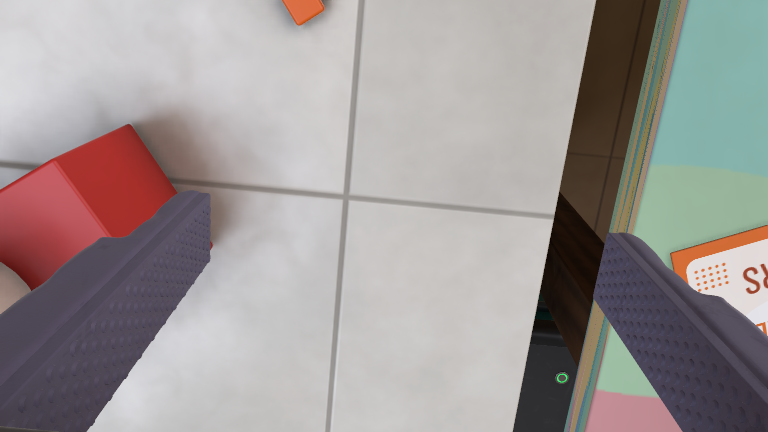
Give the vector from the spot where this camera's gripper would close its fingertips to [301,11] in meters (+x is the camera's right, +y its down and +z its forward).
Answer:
(-0.052, -0.121, 0.135)

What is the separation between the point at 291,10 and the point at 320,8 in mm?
16

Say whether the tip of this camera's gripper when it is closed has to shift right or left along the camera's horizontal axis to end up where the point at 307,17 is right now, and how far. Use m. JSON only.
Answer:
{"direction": "left", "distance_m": 0.049}

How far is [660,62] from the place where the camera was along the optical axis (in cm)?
37.5

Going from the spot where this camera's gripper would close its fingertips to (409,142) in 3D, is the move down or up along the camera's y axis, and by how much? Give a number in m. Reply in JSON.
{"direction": "up", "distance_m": 0.054}

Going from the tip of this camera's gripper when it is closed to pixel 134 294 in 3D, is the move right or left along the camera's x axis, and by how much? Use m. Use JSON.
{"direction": "left", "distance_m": 0.065}

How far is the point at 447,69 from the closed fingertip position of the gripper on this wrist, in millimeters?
182

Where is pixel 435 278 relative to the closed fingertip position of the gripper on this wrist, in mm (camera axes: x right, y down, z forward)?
(26, 30, 196)

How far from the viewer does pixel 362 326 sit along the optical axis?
416 millimetres

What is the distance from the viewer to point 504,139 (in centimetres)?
37.4

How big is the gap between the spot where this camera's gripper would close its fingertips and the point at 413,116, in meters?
0.177

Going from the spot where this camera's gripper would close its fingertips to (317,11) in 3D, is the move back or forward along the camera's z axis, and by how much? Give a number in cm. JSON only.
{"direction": "forward", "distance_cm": 13.5}

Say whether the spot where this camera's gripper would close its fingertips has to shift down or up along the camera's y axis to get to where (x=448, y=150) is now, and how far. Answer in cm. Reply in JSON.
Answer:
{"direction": "up", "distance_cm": 4.9}

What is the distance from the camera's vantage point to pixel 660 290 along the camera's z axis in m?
0.164

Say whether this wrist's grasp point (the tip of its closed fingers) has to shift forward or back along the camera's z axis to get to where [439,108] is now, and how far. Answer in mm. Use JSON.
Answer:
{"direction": "forward", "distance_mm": 161}

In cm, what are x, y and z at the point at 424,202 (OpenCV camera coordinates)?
(2.5, -0.8, 38.7)

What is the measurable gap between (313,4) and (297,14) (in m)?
0.010

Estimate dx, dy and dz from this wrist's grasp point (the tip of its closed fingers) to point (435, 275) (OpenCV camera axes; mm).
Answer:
(26, 28, 195)

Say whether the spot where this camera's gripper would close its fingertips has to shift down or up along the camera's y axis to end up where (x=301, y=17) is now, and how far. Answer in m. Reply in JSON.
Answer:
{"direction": "up", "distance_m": 0.119}
